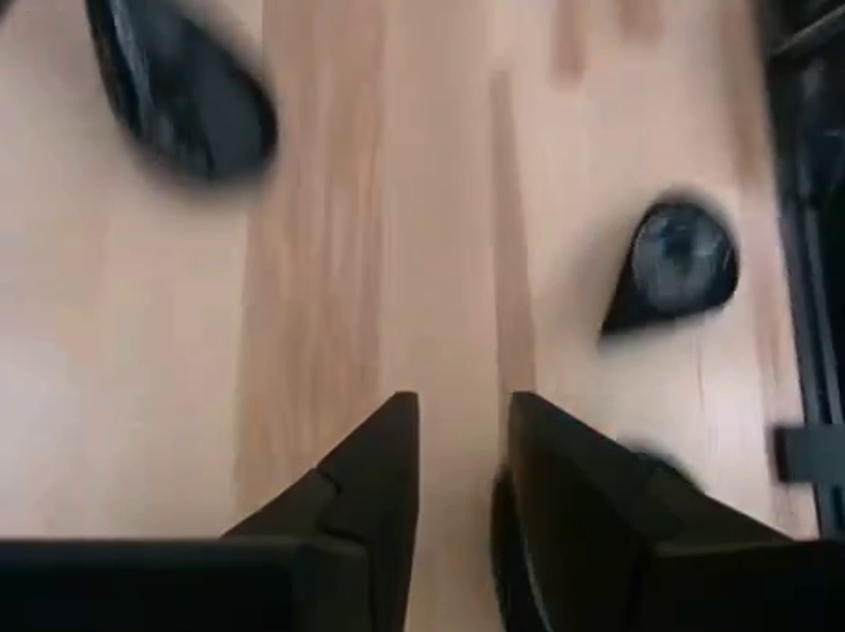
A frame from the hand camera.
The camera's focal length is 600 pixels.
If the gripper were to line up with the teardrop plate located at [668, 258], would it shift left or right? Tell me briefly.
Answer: Right, no doubt.
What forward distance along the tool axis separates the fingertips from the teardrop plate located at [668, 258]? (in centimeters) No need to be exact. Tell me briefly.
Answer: Around 13 cm forward.
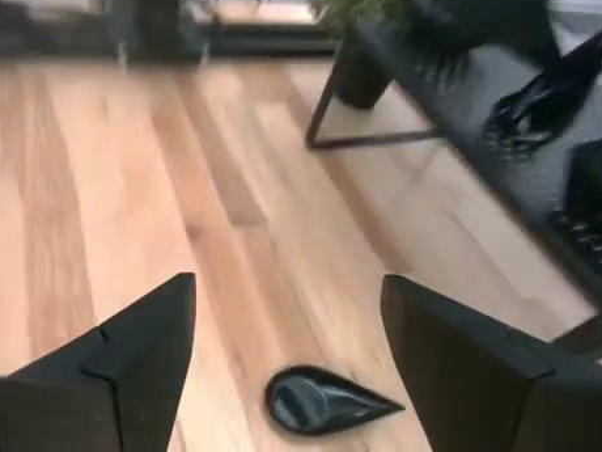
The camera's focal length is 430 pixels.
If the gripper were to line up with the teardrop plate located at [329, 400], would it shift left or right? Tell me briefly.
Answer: Right, no doubt.
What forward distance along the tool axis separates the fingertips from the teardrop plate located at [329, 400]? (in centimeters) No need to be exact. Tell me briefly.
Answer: Around 14 cm forward.
